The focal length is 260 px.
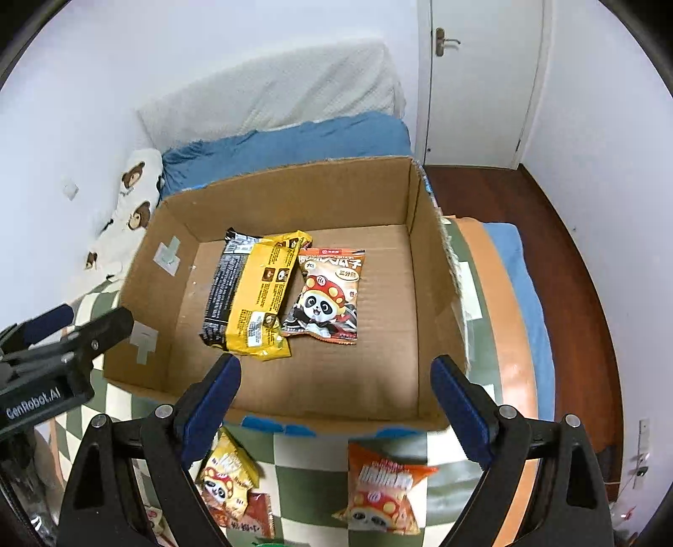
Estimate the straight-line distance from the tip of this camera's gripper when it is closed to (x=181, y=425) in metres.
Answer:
0.08

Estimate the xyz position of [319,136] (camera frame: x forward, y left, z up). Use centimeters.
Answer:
(125.5, 8.5, 80.3)

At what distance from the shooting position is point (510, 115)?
1.25 m

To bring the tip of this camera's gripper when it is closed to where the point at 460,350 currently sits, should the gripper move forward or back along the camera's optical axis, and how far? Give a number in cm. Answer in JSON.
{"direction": "forward", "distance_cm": 3.8}

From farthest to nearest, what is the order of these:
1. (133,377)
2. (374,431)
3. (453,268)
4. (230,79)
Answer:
(230,79)
(133,377)
(453,268)
(374,431)

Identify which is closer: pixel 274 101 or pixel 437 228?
pixel 437 228

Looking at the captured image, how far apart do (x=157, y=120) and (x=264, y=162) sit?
0.92m

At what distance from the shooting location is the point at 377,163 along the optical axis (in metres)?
0.26

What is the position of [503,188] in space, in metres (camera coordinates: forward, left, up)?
(1.563, -1.270, 0.722)

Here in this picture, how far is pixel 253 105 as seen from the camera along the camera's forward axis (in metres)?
1.20

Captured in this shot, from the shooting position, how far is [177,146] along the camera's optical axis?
1348mm

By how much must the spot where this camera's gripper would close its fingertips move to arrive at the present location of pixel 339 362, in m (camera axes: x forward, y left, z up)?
(0.147, -0.004, -0.049)

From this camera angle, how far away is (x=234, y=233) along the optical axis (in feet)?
1.14

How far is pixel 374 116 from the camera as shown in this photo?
132.4cm

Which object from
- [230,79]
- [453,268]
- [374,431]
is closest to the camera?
[374,431]

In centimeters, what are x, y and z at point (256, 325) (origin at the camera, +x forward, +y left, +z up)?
(27.7, 8.6, -4.5)

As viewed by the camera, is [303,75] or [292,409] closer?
[292,409]

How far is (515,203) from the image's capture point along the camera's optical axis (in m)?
1.48

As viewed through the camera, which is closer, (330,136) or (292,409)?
(292,409)

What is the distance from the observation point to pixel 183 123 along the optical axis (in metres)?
1.22

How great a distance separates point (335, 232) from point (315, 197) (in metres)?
0.06

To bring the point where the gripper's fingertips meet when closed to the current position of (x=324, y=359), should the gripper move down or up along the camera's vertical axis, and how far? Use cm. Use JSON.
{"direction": "down", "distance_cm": 4.6}

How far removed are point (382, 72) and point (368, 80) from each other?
99 millimetres

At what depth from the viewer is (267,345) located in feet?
0.91

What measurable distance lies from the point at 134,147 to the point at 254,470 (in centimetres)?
183.5

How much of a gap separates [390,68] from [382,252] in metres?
1.41

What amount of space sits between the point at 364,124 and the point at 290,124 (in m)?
0.44
